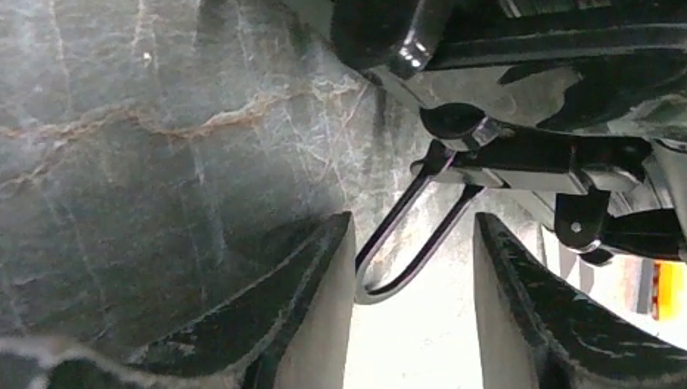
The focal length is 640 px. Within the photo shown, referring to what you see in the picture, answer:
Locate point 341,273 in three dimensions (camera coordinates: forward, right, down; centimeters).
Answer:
(12.8, 0.0, 1.5)

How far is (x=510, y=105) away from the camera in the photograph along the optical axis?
0.093 metres

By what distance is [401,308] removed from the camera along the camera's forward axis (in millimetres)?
185

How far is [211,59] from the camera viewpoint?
0.383ft

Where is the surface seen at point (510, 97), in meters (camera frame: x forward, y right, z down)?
(0.090, 0.024, -0.014)

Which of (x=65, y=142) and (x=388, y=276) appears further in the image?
(x=388, y=276)

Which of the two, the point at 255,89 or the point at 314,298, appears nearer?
the point at 314,298

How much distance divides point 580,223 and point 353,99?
0.074m

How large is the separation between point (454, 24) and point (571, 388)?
0.052 metres

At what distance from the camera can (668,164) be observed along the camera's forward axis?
0.326ft

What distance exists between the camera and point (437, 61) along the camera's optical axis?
0.087 m

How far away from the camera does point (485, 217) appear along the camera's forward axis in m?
0.142

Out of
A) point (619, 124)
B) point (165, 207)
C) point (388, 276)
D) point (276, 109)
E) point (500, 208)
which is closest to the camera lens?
point (619, 124)

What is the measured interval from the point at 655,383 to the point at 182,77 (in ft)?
0.303

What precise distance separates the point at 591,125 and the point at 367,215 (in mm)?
85

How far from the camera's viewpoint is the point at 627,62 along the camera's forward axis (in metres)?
0.077

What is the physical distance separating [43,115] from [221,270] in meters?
0.045

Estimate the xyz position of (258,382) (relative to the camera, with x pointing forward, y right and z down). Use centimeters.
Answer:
(6.8, -0.8, 1.9)

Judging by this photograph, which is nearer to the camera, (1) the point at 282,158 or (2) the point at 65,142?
(2) the point at 65,142

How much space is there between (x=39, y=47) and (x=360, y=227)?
90 millimetres

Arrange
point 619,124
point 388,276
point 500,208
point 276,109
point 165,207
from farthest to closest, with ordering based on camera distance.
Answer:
1. point 500,208
2. point 388,276
3. point 276,109
4. point 165,207
5. point 619,124

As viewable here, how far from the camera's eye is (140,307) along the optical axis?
0.362 ft

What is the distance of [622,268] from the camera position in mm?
479
